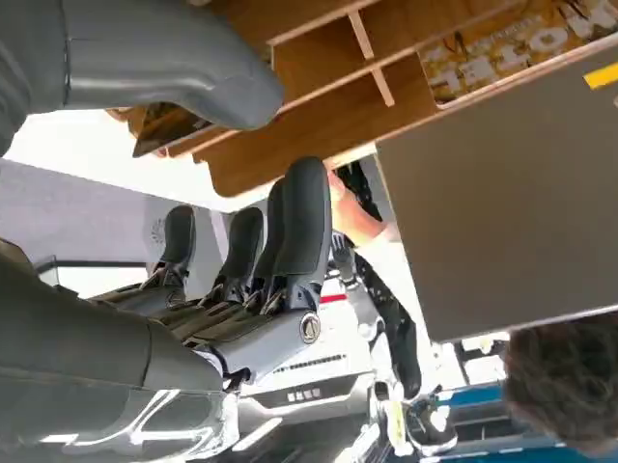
the depth at the printed card located at (519, 40)?
Around 14.0cm.
The spot at (121, 145) is how far from the camera?
Around 39.0cm.
What distance is there between the printed card located at (519, 40) and the spot at (567, 88)?
Around 18.5cm.
Estimate the distance between the camera and the spot at (611, 254).
Around 24.1cm.
Determine whether the spot at (583, 112) is located at a distance greater than 56cm from the camera.
No.
